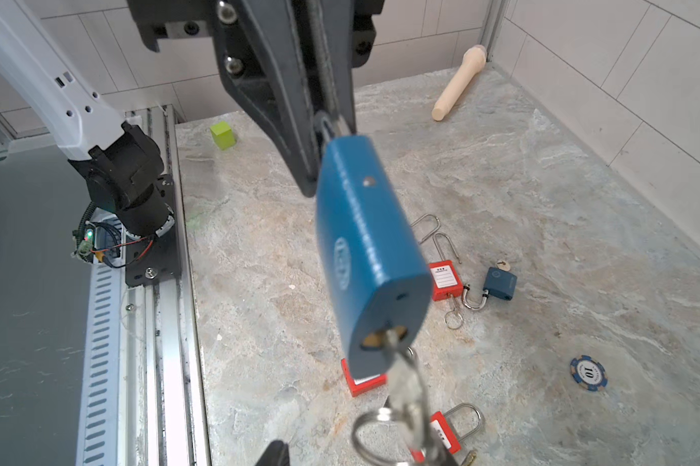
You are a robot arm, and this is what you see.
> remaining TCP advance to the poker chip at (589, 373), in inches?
The poker chip at (589, 373): 9.6 inches.
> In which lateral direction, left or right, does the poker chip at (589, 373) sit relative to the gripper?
For the poker chip at (589, 373), it's right.
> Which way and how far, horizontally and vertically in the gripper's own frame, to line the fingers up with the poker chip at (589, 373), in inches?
You'd move 11.5 inches right and 8.0 inches down.
